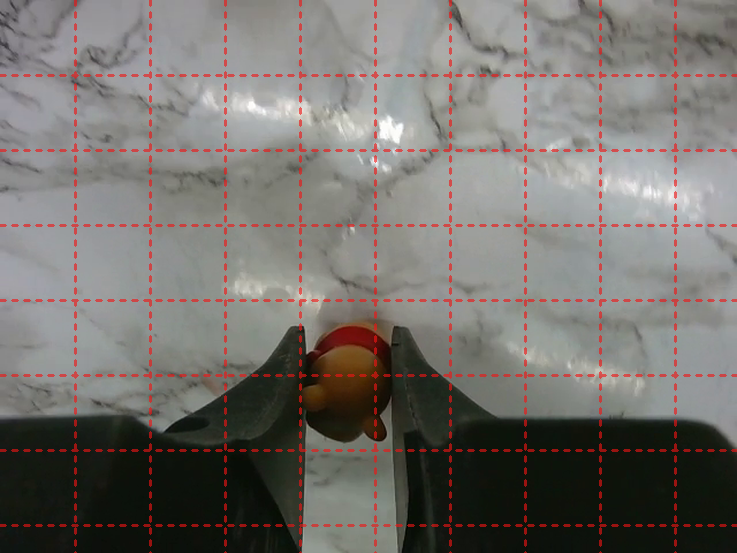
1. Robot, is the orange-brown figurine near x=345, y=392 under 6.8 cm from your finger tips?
Yes.
